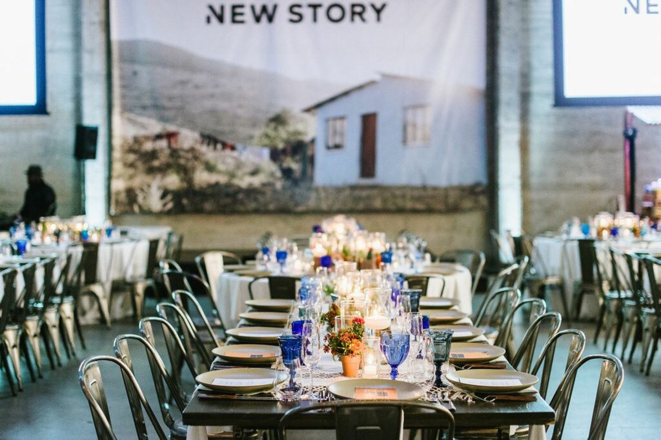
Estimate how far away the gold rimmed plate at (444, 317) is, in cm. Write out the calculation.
Endpoints: (422, 314), (467, 314)
Physical size ≈ 22.1 cm
Size in pixels = 467 - 422 = 45 px
Focal length ≈ 870 px
Depth = focal length × physical size / size in pixels = 870 × 22.1 / 45 = 427.3 cm
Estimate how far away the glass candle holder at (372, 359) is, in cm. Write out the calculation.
Endpoints: (371, 336), (371, 377)
Physical size ≈ 15.3 cm
Size in pixels = 377 - 336 = 41 px
Depth = focal length × physical size / size in pixels = 870 × 15.3 / 41 = 324.7 cm
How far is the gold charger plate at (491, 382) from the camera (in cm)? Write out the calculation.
Endpoints: (447, 379), (538, 379)
Physical size ≈ 31.0 cm
Size in pixels = 538 - 447 = 91 px
Depth = focal length × physical size / size in pixels = 870 × 31.0 / 91 = 296.4 cm
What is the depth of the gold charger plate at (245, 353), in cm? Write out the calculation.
Endpoints: (212, 353), (280, 353)
Physical size ≈ 26.9 cm
Size in pixels = 280 - 212 = 68 px
Depth = focal length × physical size / size in pixels = 870 × 26.9 / 68 = 344.2 cm
